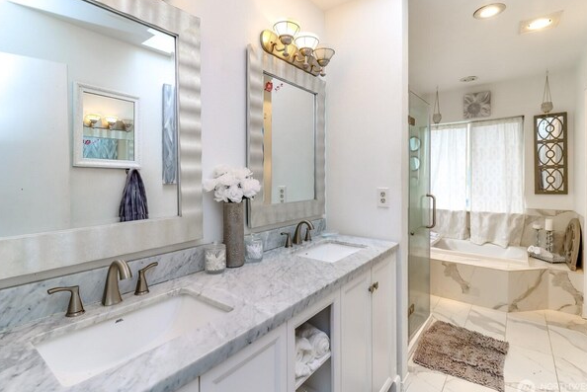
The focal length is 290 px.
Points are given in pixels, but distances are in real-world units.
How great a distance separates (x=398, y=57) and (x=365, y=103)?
316 millimetres

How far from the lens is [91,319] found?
0.84 meters

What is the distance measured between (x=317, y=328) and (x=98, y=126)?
1128 millimetres

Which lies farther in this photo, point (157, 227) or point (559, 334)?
point (559, 334)

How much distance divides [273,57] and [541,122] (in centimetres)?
342

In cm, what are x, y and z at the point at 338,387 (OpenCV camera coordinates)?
(19, 79, 121)

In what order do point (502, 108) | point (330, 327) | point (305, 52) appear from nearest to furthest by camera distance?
1. point (330, 327)
2. point (305, 52)
3. point (502, 108)

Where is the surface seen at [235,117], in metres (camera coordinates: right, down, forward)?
(-0.29, -0.39, 1.44)

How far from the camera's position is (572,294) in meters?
2.74

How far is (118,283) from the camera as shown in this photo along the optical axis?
0.96 meters

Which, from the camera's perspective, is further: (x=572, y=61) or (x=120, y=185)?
(x=572, y=61)

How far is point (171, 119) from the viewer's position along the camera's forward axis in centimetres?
116

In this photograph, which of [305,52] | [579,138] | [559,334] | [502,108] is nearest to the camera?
[305,52]

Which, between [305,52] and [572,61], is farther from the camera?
[572,61]

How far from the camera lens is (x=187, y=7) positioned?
1216 mm

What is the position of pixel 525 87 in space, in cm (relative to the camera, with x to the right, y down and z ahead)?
(275, -129, 344)

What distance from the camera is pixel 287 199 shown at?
5.81 feet

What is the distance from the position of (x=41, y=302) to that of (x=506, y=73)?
4.37m

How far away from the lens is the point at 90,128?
3.14 ft

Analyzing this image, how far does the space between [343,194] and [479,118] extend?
2826mm

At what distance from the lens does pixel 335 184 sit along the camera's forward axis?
2.05 m

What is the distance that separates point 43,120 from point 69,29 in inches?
12.3

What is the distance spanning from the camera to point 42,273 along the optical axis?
0.86m
